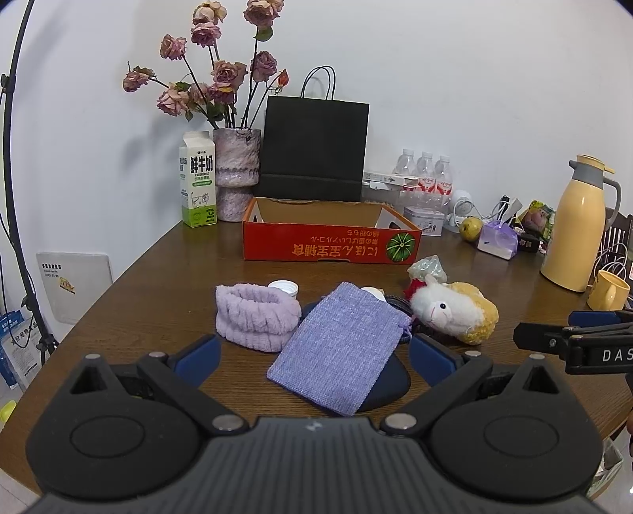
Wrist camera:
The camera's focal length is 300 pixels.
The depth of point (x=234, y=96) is 57 centimetres.
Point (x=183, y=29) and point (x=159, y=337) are 86 centimetres apart.
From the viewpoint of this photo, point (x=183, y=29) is 60 centimetres away.
